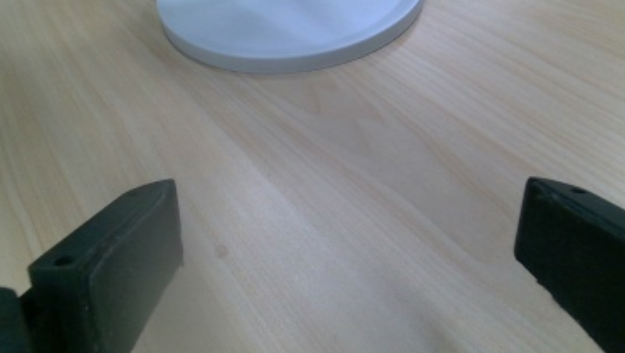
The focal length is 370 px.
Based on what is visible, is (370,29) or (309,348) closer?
(309,348)

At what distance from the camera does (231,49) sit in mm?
233

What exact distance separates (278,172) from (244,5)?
0.486ft

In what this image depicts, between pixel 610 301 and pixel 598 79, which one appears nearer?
pixel 610 301

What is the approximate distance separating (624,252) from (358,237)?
0.348 feet

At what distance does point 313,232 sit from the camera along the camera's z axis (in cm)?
16.7

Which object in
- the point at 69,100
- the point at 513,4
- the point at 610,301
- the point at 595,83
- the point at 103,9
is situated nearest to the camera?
the point at 610,301

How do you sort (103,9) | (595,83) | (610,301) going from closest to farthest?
(610,301) < (595,83) < (103,9)

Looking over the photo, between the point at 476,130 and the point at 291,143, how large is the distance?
100 millimetres

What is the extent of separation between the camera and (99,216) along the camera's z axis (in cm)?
7.6

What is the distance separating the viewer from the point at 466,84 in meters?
0.215

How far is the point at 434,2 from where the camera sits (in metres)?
0.268

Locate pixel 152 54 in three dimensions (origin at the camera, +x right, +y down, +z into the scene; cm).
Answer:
(-11.3, -8.6, 25.7)

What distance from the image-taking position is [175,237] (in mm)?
91

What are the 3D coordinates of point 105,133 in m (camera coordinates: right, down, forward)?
(-0.122, -0.025, 0.215)

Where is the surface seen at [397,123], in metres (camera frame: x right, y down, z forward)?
(0.047, -0.029, 0.201)

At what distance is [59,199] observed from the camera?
0.625 feet

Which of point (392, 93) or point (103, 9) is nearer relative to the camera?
point (392, 93)

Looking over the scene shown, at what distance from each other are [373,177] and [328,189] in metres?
0.023

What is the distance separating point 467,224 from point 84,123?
0.223m

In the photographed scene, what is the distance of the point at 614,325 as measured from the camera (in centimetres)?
6.8

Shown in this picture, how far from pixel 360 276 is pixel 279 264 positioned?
0.035 m

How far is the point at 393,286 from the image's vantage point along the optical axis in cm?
15.1
